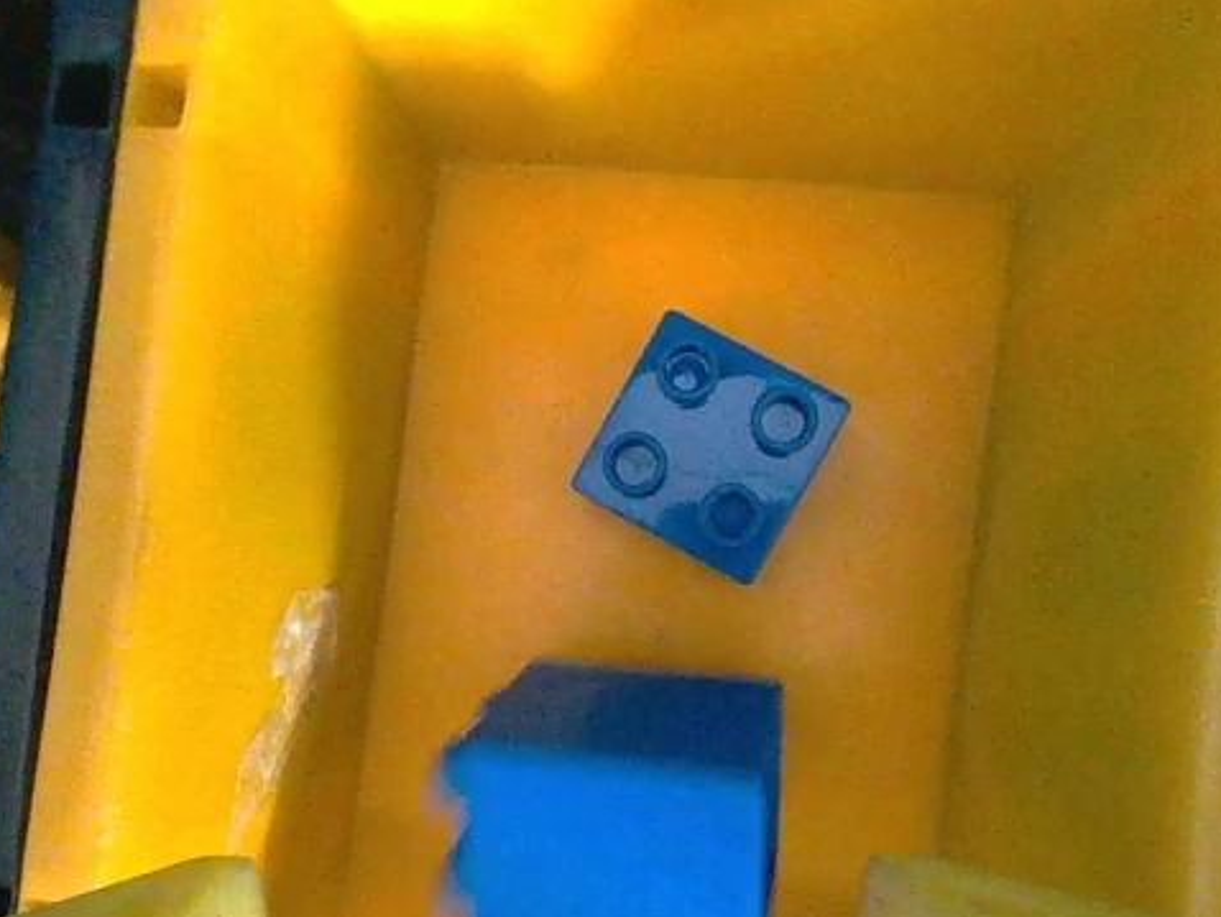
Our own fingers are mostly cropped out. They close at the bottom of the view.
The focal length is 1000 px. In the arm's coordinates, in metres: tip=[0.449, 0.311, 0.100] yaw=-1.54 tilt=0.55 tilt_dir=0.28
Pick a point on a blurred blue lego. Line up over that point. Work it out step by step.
Blurred blue lego: at (619, 846)
Going straight down, the gripper lands at: (597, 833)
Error right in the picture: about 0.003 m
Error up in the picture: about -0.001 m
Picture right, in the arm's axes = (cos(yaw), sin(yaw)) = (cos(-1.54), sin(-1.54)) = (0.031, -1.000)
Picture up, in the arm's axes = (-sin(yaw), cos(yaw)) = (1.000, 0.031)
Move = error right * picture right + error up * picture up = 0.003 * (0.031, -1.000) + (-0.001) * (1.000, 0.031) = (-0.001, -0.003) m
New position = tip + move = (0.449, 0.311) + (-0.001, -0.003) = (0.448, 0.308) m
Distance to move = sqrt((-0.001)^2 + (-0.003)^2) = 0.003 m
Lined up before the move (within 0.02 m)? 0.003 < 0.02, so yes
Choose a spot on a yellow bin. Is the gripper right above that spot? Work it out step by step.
Yellow bin: at (1053, 501)
Going straight down, the gripper lands at: (597, 833)
Error right in the picture: about 0.059 m
Error up in the picture: about 0.041 m
Picture right, in the arm's axes = (cos(yaw), sin(yaw)) = (cos(-1.54), sin(-1.54)) = (0.031, -1.000)
Picture up, in the arm's axes = (-sin(yaw), cos(yaw)) = (1.000, 0.031)
Move = error right * picture right + error up * picture up = 0.059 * (0.031, -1.000) + 0.041 * (1.000, 0.031) = (0.043, -0.058) m
New position = tip + move = (0.449, 0.311) + (0.043, -0.058) = (0.492, 0.253) m
Distance to move = sqrt(0.043^2 + (-0.058)^2) = 0.072 m
Lined up (within 0.02 m)? 0.072 >= 0.02, so no
